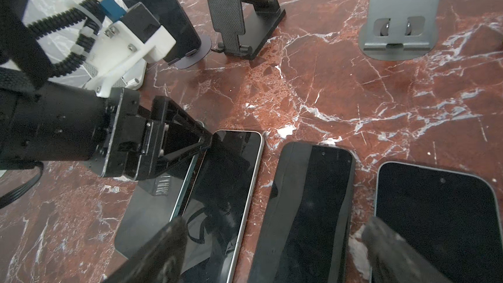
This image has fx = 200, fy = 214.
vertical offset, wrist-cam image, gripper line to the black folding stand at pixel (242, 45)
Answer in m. Up: 0.04 m.
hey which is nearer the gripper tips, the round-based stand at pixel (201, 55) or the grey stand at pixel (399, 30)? The grey stand.
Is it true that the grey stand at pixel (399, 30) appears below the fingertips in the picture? No.
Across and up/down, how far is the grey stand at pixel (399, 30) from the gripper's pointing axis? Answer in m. Right: 0.13 m, up: 0.07 m.
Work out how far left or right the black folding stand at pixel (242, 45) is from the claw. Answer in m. Left: 0.04 m.
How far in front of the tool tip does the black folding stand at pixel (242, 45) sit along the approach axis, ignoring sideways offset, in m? 0.25 m.
